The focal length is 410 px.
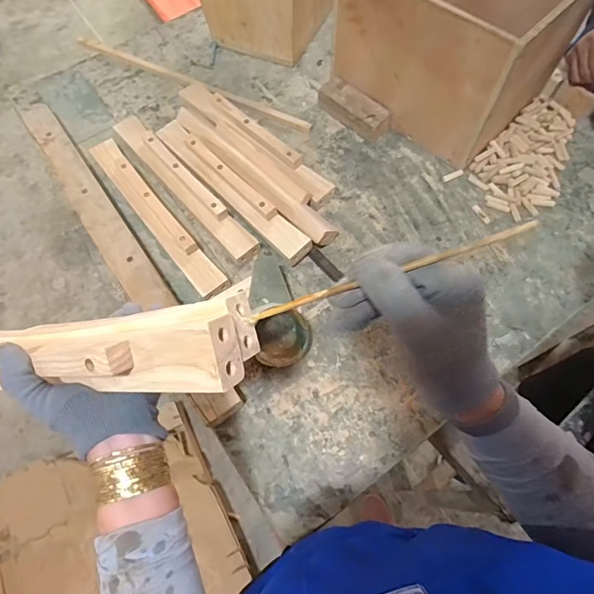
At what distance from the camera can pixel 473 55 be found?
1.941 feet

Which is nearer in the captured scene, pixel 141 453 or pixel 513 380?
pixel 141 453

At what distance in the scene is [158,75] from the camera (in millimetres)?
895

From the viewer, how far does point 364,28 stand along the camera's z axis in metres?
0.695

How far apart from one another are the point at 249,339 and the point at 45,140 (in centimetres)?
70.3

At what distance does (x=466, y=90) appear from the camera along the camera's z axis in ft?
2.096

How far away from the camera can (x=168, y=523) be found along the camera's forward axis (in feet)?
1.002

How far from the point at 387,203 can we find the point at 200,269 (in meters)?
0.344

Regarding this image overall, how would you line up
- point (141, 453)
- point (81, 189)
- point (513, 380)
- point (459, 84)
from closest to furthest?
1. point (141, 453)
2. point (459, 84)
3. point (81, 189)
4. point (513, 380)

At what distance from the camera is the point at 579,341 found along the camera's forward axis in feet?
3.616

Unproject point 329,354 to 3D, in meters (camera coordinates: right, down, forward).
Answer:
(0.048, 0.085, 0.613)

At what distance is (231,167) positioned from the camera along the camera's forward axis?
70.3 cm

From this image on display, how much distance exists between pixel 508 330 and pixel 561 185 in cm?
30.0

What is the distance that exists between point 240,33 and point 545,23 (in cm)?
57.6

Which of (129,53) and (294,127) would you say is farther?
(129,53)

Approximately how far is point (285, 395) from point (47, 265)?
145.8cm

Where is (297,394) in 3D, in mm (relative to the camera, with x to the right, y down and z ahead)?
(1, 140, 592)

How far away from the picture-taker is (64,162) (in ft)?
2.430

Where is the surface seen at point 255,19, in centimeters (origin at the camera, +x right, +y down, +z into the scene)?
(-8.2, -55.4, 82.6)

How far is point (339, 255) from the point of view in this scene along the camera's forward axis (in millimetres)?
689

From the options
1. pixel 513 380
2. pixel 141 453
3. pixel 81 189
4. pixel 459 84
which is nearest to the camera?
pixel 141 453

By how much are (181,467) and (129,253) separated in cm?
75.9

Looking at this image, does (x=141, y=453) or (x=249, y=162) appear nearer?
(x=141, y=453)
